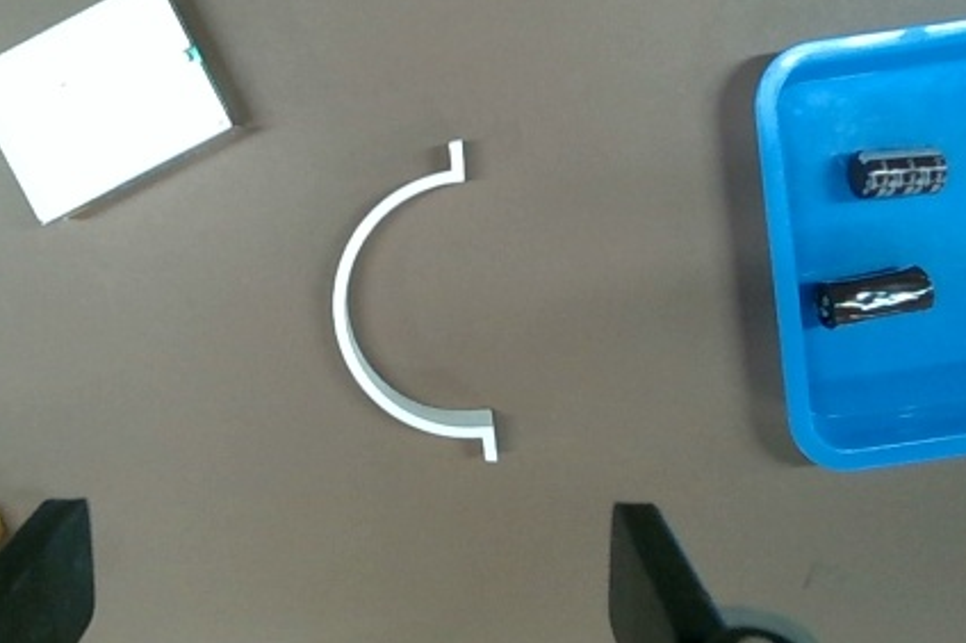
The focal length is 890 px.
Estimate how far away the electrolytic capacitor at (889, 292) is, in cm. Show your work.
Actual span ≈ 6.6 cm
Opposite edges: (817, 306), (931, 285)
Span in the image = √((931 - 817)² + (306 - 285)²) = 116 px
Distance = focal length · actual span / span in the image = 890 · 6.6 / 116 = 50.6 cm
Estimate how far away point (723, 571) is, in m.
0.58
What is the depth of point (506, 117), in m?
0.55
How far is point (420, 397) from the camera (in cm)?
57.0
